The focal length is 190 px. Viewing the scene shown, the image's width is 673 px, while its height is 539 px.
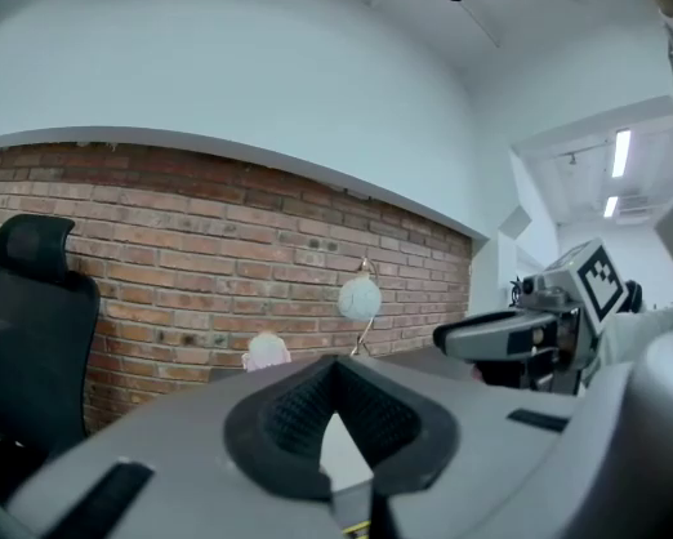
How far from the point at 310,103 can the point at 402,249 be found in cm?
70.5

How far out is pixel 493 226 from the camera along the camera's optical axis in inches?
41.13

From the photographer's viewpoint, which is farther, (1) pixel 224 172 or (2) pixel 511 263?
(2) pixel 511 263

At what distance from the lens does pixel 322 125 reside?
54.7 cm

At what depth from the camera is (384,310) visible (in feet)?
2.71

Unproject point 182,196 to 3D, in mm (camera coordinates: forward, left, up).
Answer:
(484, 476, 220)

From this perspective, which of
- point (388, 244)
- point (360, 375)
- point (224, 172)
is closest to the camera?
point (360, 375)

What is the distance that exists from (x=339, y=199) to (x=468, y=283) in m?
1.04

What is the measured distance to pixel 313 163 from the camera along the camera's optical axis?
1.758 feet

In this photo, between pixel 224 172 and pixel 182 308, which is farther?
pixel 224 172

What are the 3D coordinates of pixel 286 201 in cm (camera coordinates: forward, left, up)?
(63.6, 17.2, 23.3)

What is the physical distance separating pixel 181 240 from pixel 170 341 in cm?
30.8

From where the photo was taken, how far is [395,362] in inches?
28.66

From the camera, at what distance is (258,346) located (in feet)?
1.46

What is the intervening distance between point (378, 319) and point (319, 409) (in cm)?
76.2

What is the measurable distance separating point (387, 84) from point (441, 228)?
2.677ft

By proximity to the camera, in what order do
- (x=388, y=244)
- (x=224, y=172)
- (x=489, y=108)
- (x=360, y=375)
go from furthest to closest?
(x=489, y=108) > (x=388, y=244) > (x=224, y=172) > (x=360, y=375)

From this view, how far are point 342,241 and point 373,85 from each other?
730 millimetres

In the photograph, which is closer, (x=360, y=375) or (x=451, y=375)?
(x=360, y=375)

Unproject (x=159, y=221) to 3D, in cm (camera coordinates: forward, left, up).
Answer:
(45.4, 53.4, 14.0)

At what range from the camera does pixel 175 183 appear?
0.47 meters

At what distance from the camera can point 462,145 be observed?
38.57 inches

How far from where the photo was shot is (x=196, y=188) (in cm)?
50.2
